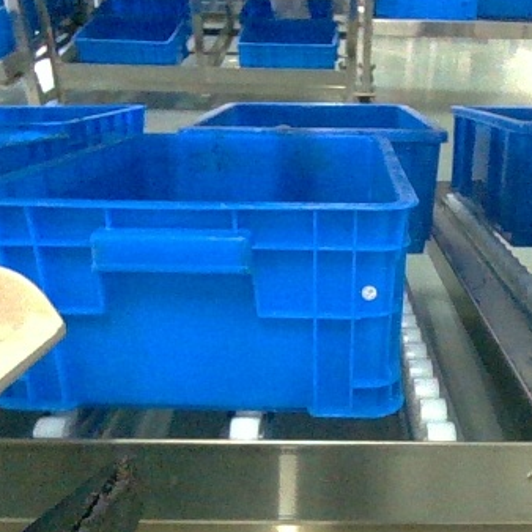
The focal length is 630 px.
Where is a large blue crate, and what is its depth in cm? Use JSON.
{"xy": [219, 269], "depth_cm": 40.4}
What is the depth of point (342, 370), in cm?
45.6
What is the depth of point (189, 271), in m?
0.41
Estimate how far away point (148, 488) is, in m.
0.42
